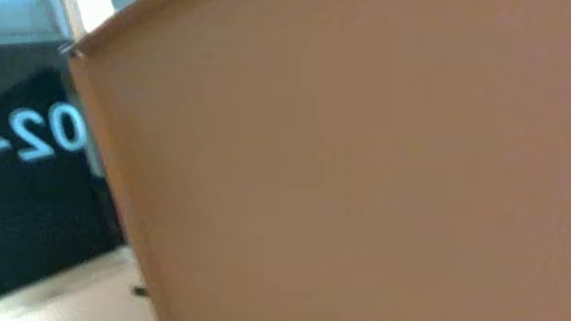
I'm checking: the surface at 388,12 further than 9 inches from the camera? Answer: Yes.
How far does the camera sit from the surface at 507,198, in inches? Answer: About 15.1 inches.
How much more distant from the viewpoint is the surface at 137,213 than the surface at 389,245, in inches? Answer: About 15.1 inches.
What distance is the surface at 77,145 from the camera at, in inches? Answer: About 33.7 inches.
Measure the straight-line distance from the surface at 389,245 to the surface at 77,145. I need it in inches. Answer: About 25.6 inches.
Find the distance between the surface at 242,22 and the camera. I need it in inches. Answer: About 20.3 inches.
How far away from the viewer does the surface at 514,39 sit, in inches? Answer: About 14.0 inches.
Calculate the distance from the surface at 242,22 to the surface at 514,39. I need it in inches. Answer: About 10.7 inches.
